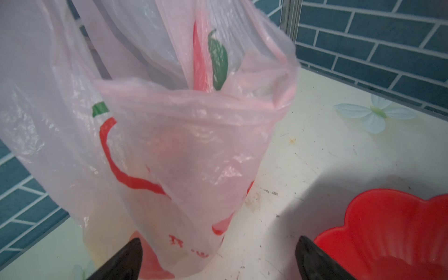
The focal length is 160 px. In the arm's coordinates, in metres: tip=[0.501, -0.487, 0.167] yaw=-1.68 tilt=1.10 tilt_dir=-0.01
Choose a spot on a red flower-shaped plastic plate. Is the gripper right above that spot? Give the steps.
Red flower-shaped plastic plate: at (389, 243)
Where the gripper would land: (237, 261)
Offset right in the image ≈ 0.169 m
Offset up in the image ≈ 0.011 m
Image right, in the arm's axes = (cos(yaw), sin(yaw)) = (cos(-1.68), sin(-1.68)) = (-0.109, -0.994)
Image up, in the arm's axes = (-sin(yaw), cos(yaw)) = (0.994, -0.109)
Move = offset right * image right + offset up * image up = 0.169 * (-0.109, -0.994) + 0.011 * (0.994, -0.109) = (-0.007, -0.169) m
Goal = tip + move = (0.501, -0.487) + (-0.007, -0.169) = (0.494, -0.656) m
Length of the move = sqrt((-0.007)^2 + (-0.169)^2) = 0.169 m
Lined up (within 0.02 m)? 0.169 >= 0.02, so no
